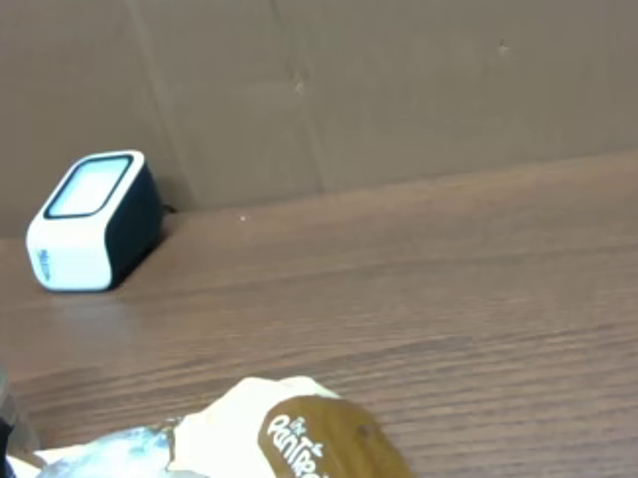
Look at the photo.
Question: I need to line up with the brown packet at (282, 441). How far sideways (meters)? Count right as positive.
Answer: -0.029

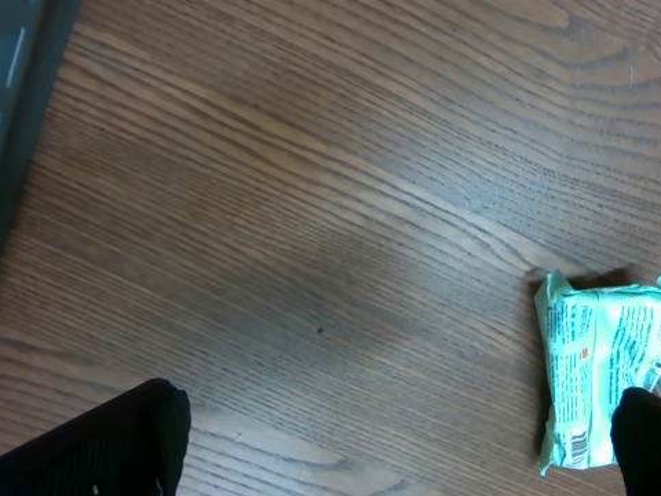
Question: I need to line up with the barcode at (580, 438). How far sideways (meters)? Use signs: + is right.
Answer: 0.104

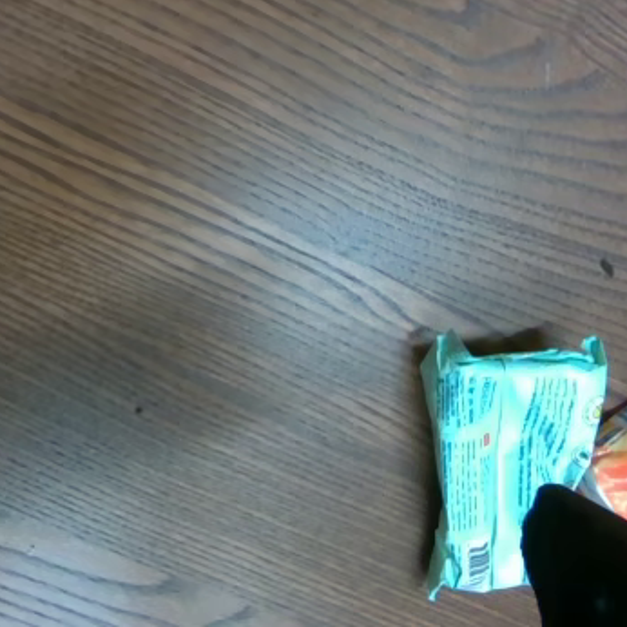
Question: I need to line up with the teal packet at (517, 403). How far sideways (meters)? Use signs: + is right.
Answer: 0.114

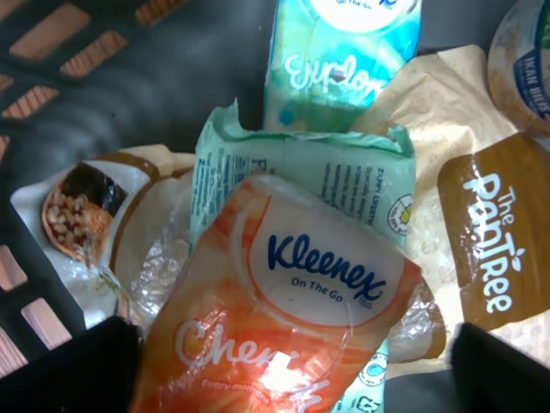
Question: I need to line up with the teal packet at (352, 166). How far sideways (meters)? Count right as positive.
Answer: 0.018

